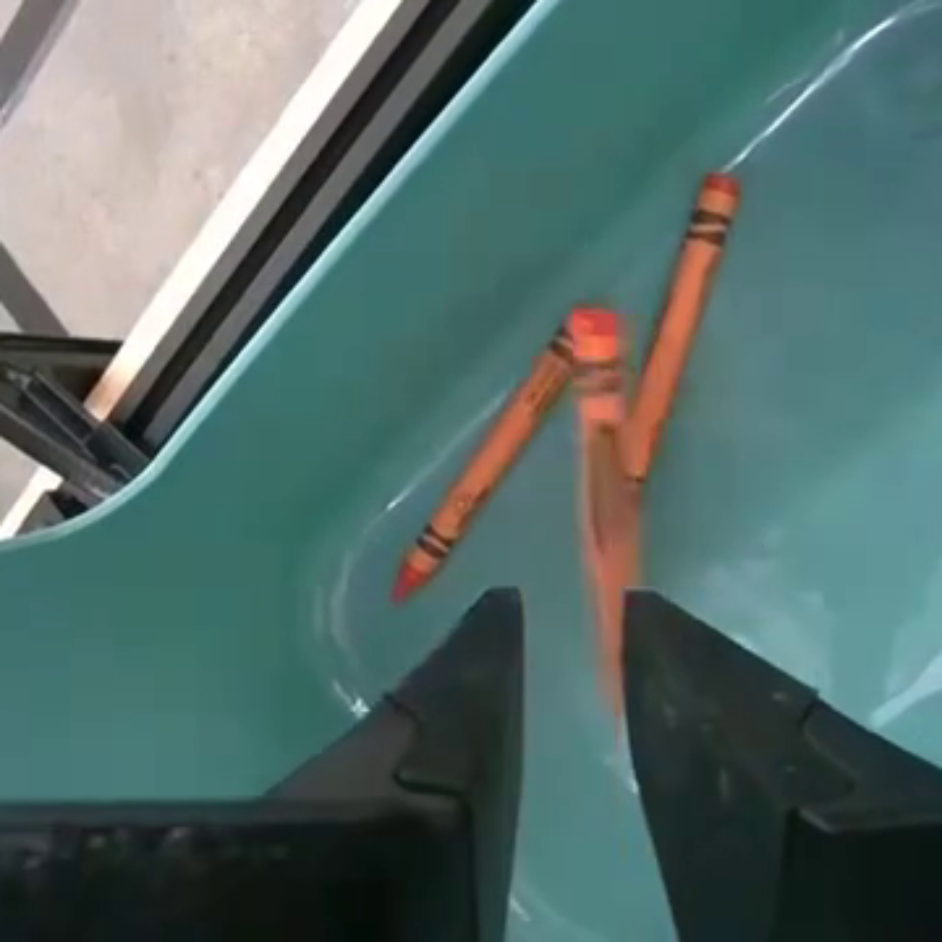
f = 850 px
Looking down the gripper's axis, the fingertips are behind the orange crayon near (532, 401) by 11 cm.
